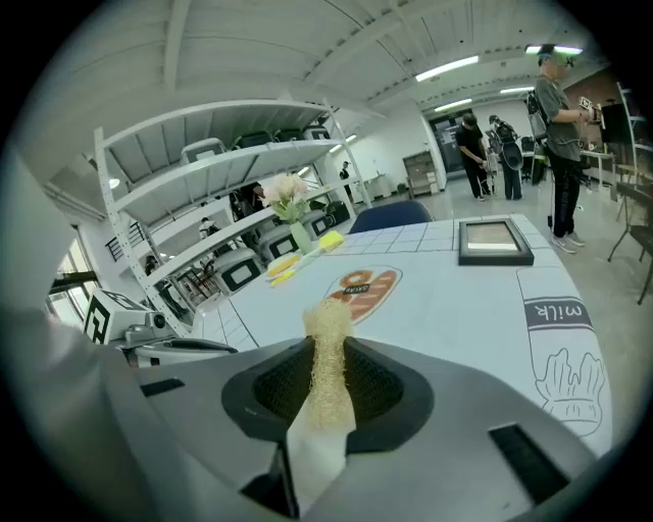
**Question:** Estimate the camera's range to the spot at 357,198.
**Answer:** About 3888 millimetres.

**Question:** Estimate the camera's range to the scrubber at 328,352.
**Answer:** About 100 millimetres.

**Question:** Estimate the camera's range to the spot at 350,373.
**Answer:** About 90 millimetres.

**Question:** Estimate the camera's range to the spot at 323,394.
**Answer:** About 90 millimetres.

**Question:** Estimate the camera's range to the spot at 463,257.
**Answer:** About 191 millimetres.

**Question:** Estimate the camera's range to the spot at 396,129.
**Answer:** About 3337 millimetres.

